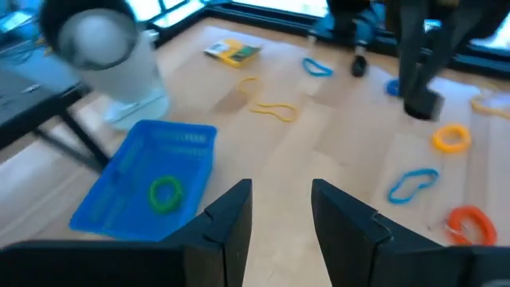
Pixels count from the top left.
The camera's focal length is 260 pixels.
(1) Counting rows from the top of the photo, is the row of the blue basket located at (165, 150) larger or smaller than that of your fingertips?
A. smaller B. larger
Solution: A. smaller
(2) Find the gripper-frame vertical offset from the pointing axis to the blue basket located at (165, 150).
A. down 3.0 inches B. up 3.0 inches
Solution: A. down 3.0 inches
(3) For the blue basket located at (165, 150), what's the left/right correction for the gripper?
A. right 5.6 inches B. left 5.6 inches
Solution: B. left 5.6 inches
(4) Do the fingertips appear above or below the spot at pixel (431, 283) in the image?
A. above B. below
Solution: A. above
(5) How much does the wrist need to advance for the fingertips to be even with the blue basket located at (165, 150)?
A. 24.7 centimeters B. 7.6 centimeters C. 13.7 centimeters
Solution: A. 24.7 centimeters
